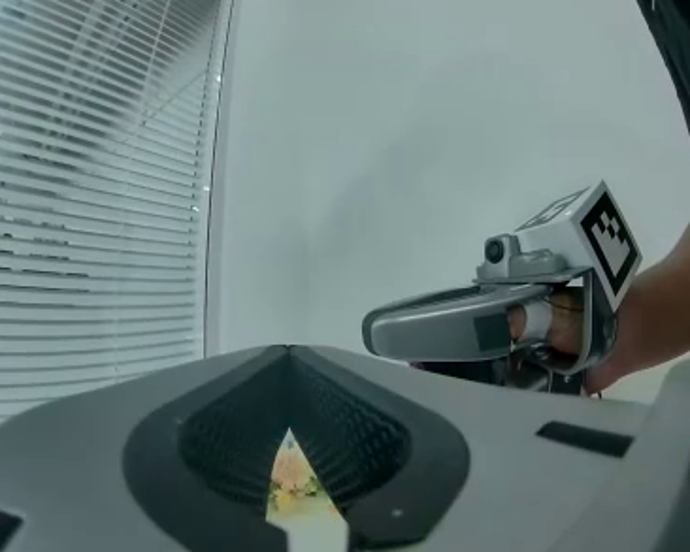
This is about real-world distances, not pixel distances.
Prompt: how far is it pixel (206, 29) to pixel (460, 268)
Use a full sentence.
Response: The 3D distance between pixel (206, 29) and pixel (460, 268) comes to 79.3 cm.

Prompt: Depth ordering question: pixel (460, 268) in front of pixel (312, 146) relative to the camera? True or false?
Response: True

Prompt: Now find how far pixel (219, 91) is from pixel (257, 68). Use a full sentence.
Response: The distance separating pixel (257, 68) and pixel (219, 91) is roughly 15.5 cm.

Prompt: How far off is pixel (540, 55) from pixel (312, 146)? Use a full sentence.
Response: In the real scene, pixel (312, 146) and pixel (540, 55) are separated by 56.7 cm, point to point.

Prompt: i need the depth for pixel (164, 302)
Use a full sentence.
Response: The distance from the camera to pixel (164, 302) is 46.4 cm.

